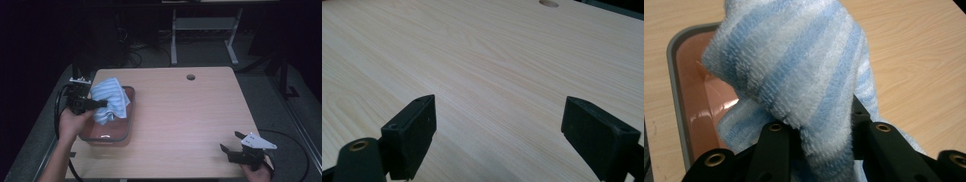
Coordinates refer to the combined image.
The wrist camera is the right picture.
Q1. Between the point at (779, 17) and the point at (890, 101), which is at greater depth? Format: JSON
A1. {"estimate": "point at (890, 101)"}

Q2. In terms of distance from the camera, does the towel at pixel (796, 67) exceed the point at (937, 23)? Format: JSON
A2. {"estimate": false}

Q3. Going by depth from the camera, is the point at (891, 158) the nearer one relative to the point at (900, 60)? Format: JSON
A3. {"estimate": true}

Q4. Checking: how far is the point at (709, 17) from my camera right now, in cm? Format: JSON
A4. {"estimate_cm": 31.7}

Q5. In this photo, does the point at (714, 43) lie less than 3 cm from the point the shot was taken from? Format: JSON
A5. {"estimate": false}

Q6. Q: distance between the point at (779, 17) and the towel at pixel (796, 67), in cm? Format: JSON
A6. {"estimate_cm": 2.6}

